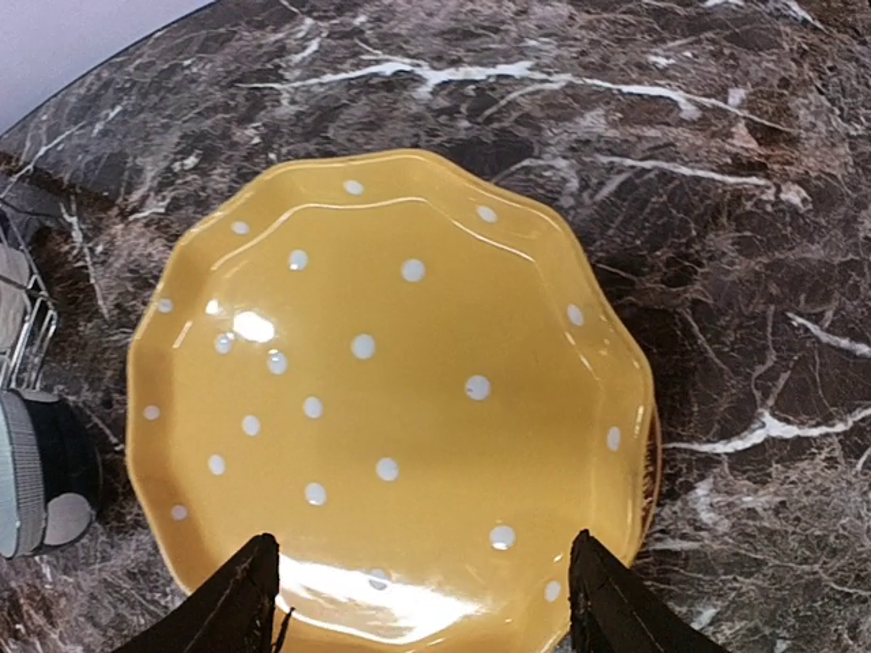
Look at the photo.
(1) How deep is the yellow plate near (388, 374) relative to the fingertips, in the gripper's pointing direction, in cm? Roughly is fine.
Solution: The yellow plate near (388, 374) is 7 centimeters ahead.
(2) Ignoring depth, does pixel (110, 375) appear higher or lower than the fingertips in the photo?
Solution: Pixel (110, 375) is higher in the photo.
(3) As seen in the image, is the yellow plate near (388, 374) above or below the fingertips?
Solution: In the image, the yellow plate near (388, 374) is above the fingertips.
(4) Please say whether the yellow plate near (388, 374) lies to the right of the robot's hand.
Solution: No
